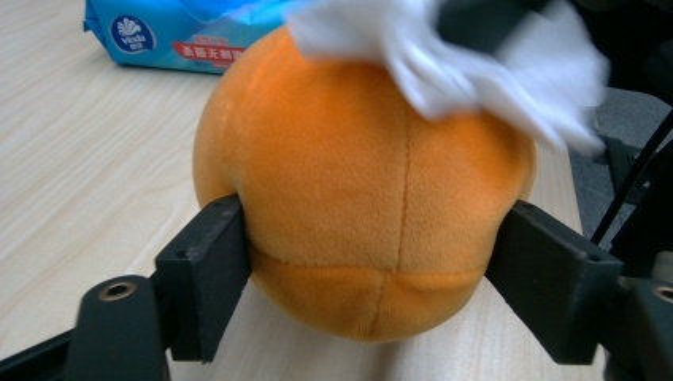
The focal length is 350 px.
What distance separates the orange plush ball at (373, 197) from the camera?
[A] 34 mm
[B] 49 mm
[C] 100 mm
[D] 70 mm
[D]
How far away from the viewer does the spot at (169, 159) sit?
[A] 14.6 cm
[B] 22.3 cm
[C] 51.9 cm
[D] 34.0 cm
[B]
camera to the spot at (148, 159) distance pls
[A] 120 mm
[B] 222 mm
[B]
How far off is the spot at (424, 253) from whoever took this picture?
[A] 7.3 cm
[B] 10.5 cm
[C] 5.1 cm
[A]
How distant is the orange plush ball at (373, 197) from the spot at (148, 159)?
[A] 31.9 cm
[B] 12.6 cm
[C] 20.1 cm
[C]
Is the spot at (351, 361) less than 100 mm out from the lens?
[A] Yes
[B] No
[B]
